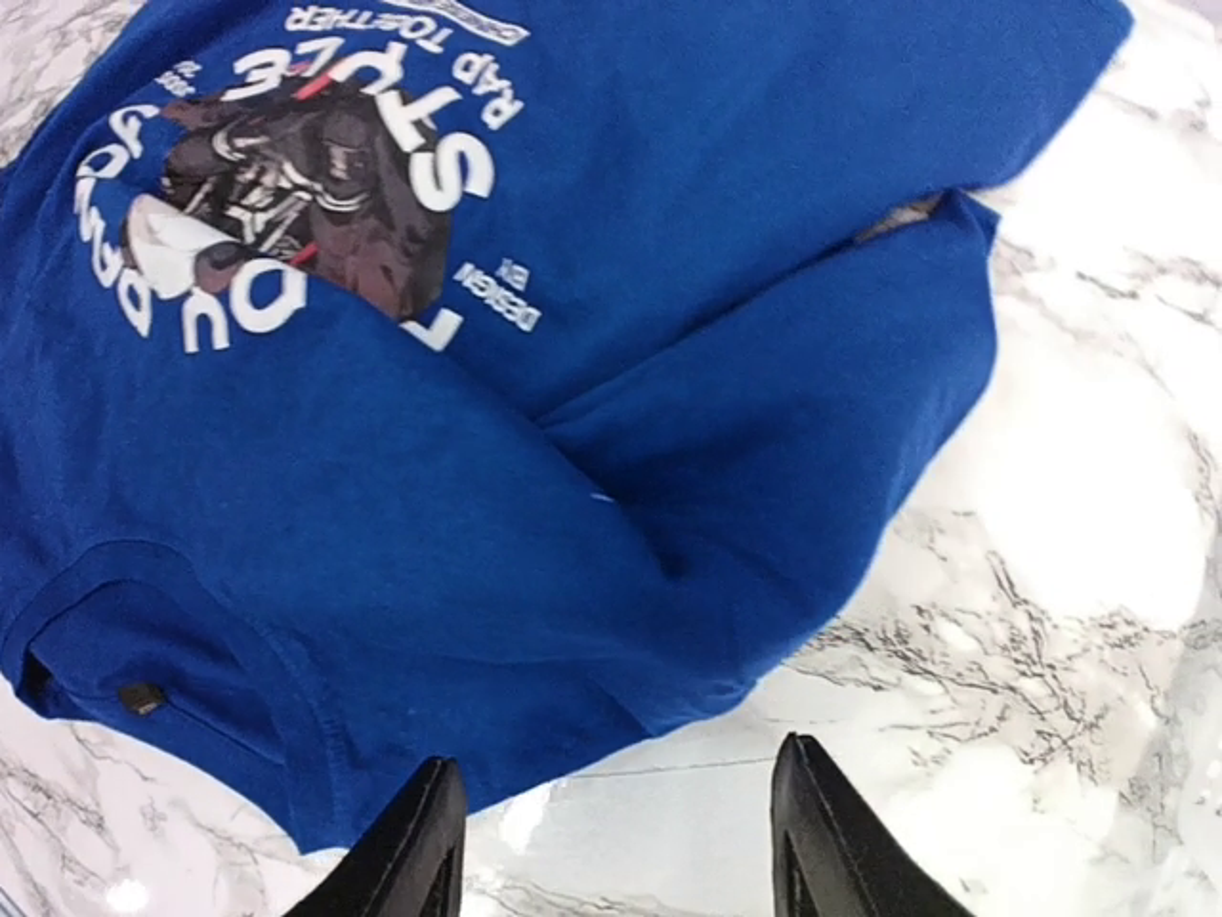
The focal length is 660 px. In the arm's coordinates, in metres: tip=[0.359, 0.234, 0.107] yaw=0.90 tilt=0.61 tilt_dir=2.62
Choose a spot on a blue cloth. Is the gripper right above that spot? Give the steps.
Blue cloth: pixel (472, 396)
Going straight down, the gripper lands at: (628, 697)
Error right in the picture: about -0.037 m
Error up in the picture: about 0.076 m
Picture right, in the arm's axes = (cos(yaw), sin(yaw)) = (cos(0.90), sin(0.90)) = (0.622, 0.783)
Picture up, in the arm's axes = (-sin(yaw), cos(yaw)) = (-0.783, 0.622)
Move = error right * picture right + error up * picture up = -0.037 * (0.622, 0.783) + 0.076 * (-0.783, 0.622) = (-0.083, 0.018) m
Target = tip + move = (0.359, 0.234) + (-0.083, 0.018) = (0.276, 0.252) m
Length of the move = sqrt((-0.083)^2 + 0.018^2) = 0.085 m
Lined up (within 0.02 m)? 0.085 >= 0.02, so no
